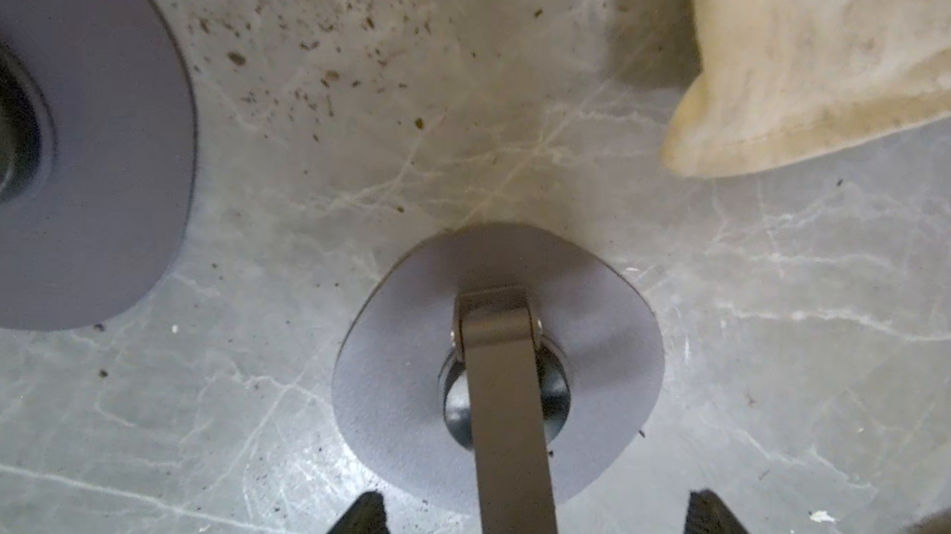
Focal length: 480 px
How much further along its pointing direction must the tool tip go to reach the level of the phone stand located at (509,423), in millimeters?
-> 8 millimeters
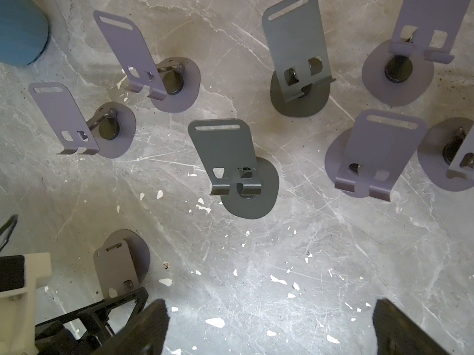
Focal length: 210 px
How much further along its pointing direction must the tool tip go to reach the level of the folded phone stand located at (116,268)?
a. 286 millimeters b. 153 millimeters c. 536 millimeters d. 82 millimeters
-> b
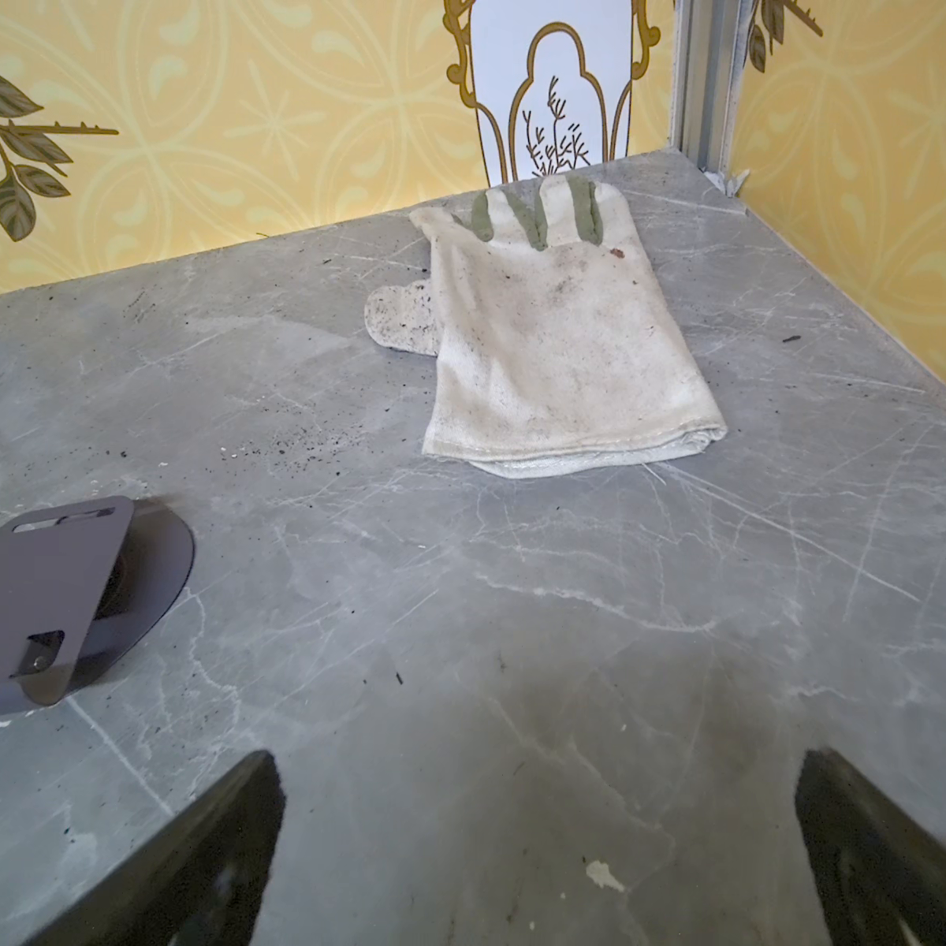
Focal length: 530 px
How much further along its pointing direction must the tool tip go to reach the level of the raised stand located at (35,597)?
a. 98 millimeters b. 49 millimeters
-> a
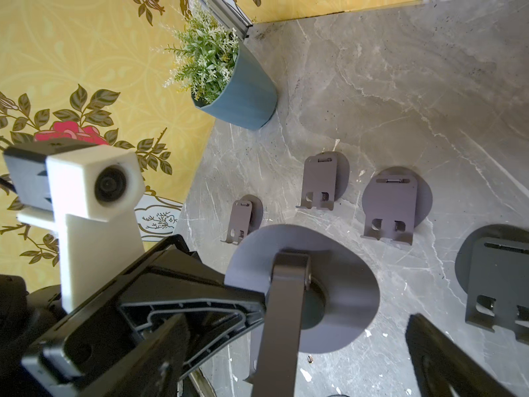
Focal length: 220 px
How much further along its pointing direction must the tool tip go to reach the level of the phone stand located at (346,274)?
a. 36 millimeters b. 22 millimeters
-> b
